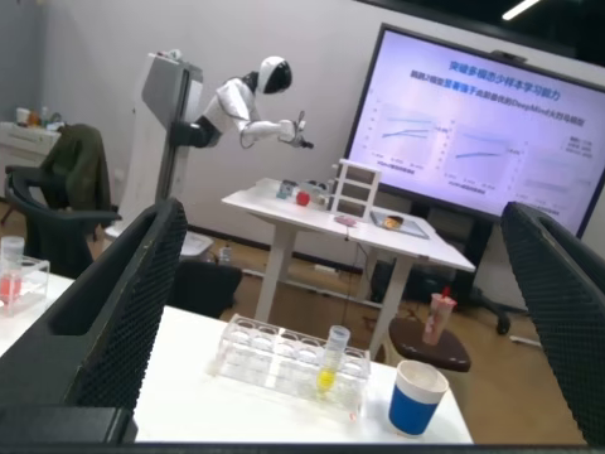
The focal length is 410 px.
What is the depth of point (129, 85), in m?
3.42
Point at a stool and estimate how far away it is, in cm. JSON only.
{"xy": [444, 355], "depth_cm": 146.2}
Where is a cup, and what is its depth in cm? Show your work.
Position in the image: (421, 384)
Edges: (393, 394), (439, 403)
Apparent span = sqrt((439 - 393)^2 + (403 - 394)^2) = 47 px
Physical span: about 6.6 cm
Depth = focal length * physical span / apparent span = 410 * 6.6 / 47 = 57.6 cm
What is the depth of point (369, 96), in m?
3.03
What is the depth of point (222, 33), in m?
3.29
